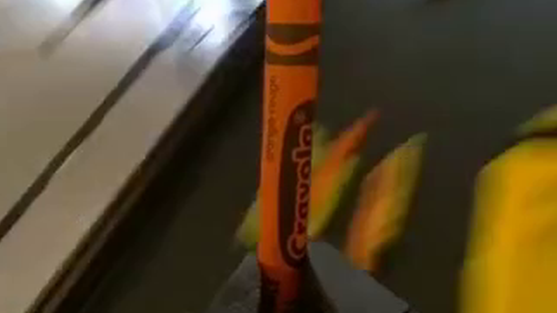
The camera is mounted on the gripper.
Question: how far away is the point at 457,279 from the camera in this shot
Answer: 0.298 m

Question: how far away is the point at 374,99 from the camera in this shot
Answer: 0.411 m

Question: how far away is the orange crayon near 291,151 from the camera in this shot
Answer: 0.084 m

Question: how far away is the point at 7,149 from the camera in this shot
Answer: 1.697 m

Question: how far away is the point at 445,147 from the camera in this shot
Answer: 0.363 m

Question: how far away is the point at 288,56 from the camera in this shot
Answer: 0.081 m

